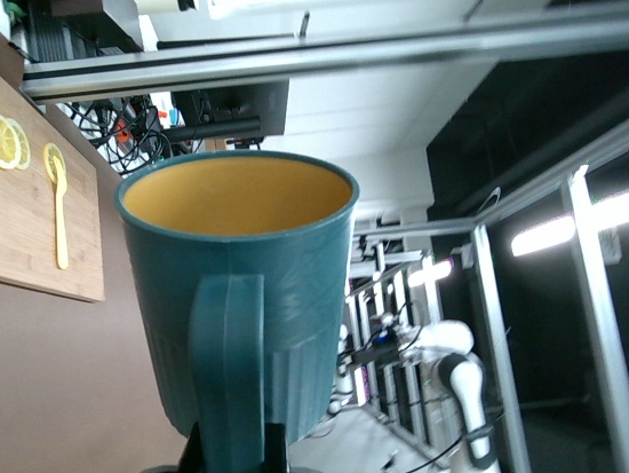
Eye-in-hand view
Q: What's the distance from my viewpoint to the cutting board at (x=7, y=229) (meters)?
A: 0.49 meters
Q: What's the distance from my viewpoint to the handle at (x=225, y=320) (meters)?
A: 0.11 meters
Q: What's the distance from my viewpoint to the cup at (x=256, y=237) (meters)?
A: 0.12 meters
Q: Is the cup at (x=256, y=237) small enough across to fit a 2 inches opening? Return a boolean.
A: false
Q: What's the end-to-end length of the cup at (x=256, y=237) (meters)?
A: 0.12 meters
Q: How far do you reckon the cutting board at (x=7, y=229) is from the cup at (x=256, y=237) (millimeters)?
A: 467 millimeters
